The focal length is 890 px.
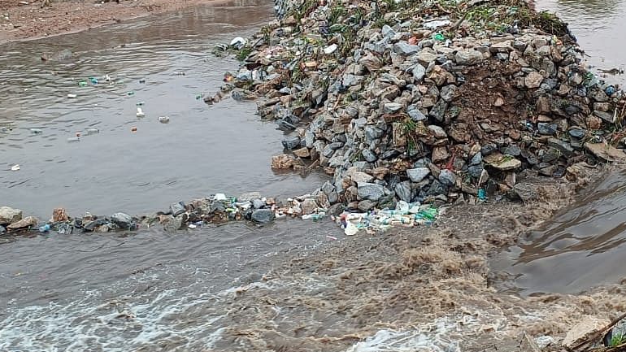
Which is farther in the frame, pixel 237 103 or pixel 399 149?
pixel 237 103

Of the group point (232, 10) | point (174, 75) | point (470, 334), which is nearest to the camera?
point (470, 334)

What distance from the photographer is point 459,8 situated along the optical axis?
12566 mm

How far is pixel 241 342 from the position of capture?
24.3 ft

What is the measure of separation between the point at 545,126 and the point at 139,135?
610 cm

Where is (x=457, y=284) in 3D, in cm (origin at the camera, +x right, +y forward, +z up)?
(127, 785, -95)

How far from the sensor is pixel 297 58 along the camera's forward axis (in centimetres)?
1492

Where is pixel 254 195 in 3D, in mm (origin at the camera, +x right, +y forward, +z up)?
(-655, 10301, -215)

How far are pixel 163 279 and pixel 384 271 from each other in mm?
2127

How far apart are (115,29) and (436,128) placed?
13677 mm

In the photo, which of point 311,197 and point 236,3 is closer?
point 311,197

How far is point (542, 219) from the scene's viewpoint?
9.02 m

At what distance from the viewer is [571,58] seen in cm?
1036

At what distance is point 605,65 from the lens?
14.4m

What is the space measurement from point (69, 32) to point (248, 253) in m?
14.0

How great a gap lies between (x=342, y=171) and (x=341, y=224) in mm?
1043

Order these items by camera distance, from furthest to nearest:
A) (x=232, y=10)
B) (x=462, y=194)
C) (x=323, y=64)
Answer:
(x=232, y=10) > (x=323, y=64) > (x=462, y=194)

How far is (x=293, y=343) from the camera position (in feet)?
23.9

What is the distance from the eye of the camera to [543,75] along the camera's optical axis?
1010 cm

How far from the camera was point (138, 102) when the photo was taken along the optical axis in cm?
1510

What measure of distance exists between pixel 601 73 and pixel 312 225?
654 centimetres

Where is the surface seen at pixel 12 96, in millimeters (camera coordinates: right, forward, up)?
(-5146, 16021, 1395)

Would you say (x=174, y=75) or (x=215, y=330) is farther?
(x=174, y=75)
